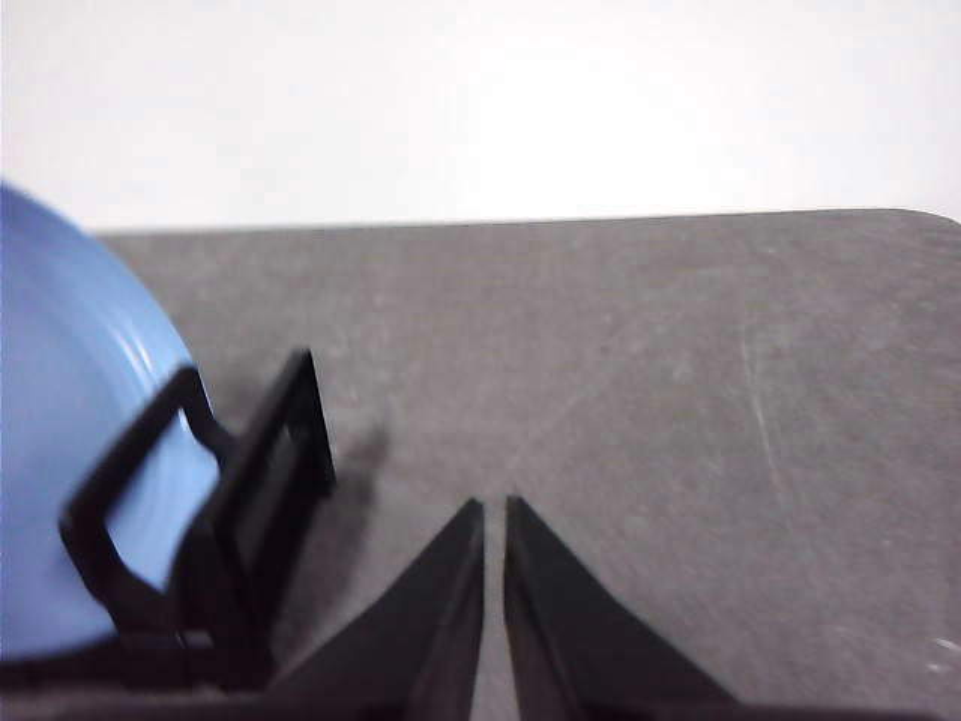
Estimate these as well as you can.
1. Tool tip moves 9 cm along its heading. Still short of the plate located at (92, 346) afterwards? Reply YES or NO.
YES.
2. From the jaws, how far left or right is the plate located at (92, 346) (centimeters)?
18.9 to the left
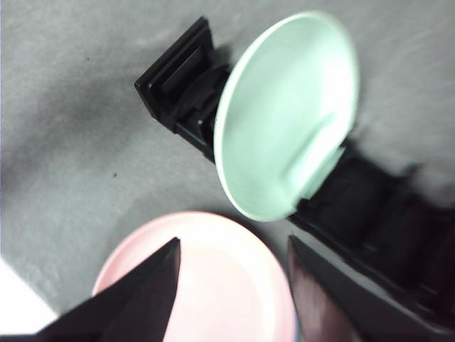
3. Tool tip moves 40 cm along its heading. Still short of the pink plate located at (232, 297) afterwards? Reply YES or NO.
NO.
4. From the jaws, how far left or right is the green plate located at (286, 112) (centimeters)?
5.6 to the right
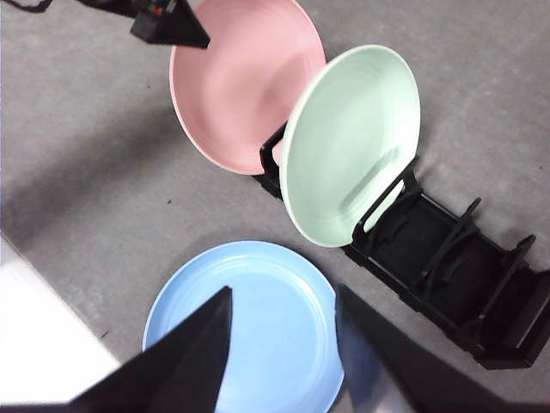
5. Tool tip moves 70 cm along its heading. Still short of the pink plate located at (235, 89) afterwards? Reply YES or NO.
NO.
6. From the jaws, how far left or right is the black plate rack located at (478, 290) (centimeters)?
21.0 to the right
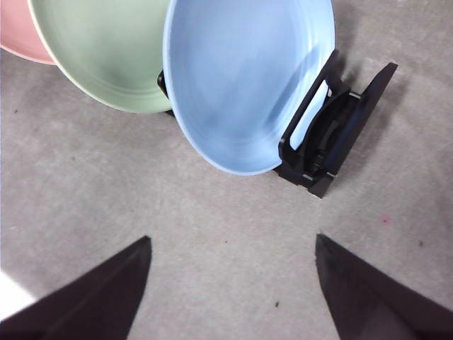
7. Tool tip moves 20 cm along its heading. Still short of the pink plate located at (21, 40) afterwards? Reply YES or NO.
YES.
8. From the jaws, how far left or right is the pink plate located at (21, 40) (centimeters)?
23.3 to the left
